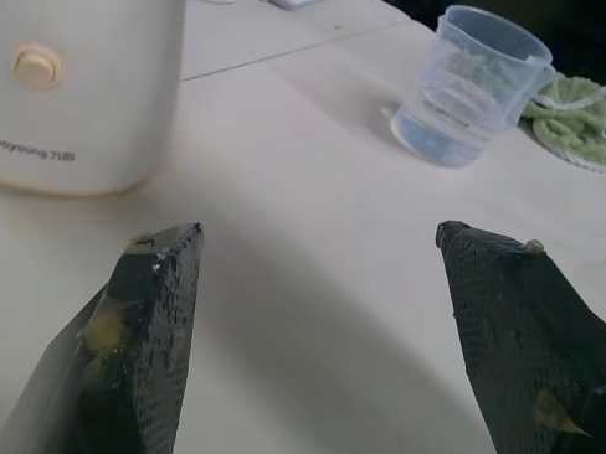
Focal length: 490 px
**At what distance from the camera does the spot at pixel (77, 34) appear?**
about 21.2 centimetres

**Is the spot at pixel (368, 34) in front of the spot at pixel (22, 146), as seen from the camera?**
no

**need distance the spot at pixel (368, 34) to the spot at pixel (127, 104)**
about 43.0 centimetres

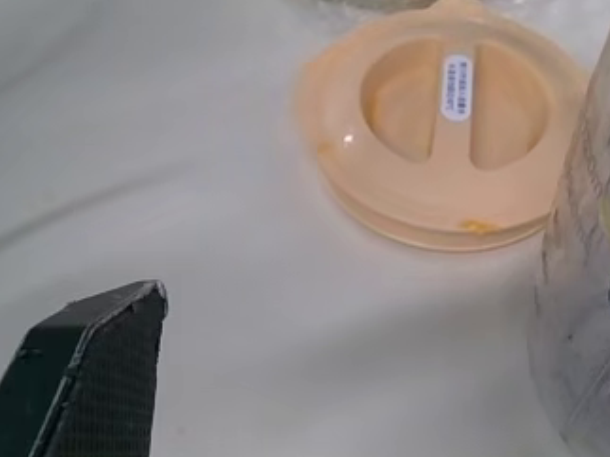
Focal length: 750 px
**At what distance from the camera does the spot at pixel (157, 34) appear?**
about 37.7 centimetres

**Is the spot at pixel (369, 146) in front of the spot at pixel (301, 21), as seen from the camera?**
yes

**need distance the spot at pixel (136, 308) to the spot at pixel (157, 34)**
about 31.0 centimetres

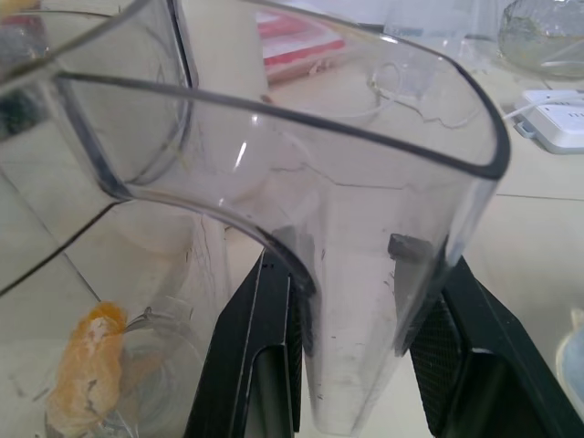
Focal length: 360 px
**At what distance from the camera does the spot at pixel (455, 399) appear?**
about 6.2 centimetres

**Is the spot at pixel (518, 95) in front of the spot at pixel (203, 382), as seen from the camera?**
no

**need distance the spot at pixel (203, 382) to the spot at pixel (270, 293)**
about 2.0 centimetres

